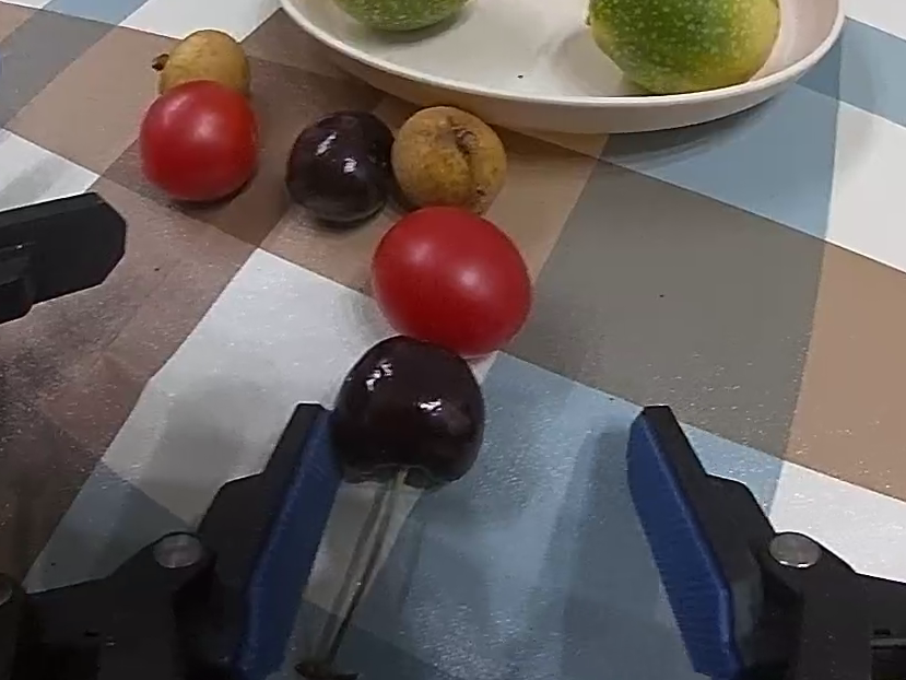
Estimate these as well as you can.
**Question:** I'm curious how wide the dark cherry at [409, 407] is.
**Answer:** The width of the dark cherry at [409, 407] is 26 mm.

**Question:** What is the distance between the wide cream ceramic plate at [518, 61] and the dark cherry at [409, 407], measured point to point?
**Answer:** The straight-line distance between the wide cream ceramic plate at [518, 61] and the dark cherry at [409, 407] is 124 mm.

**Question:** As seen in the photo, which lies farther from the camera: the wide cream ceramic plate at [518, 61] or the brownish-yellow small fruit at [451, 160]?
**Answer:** Checking the wide cream ceramic plate at [518, 61] against the brownish-yellow small fruit at [451, 160], the farther from the camera turns out to be the wide cream ceramic plate.

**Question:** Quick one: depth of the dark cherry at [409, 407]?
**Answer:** The depth at the dark cherry at [409, 407] is 111 mm.

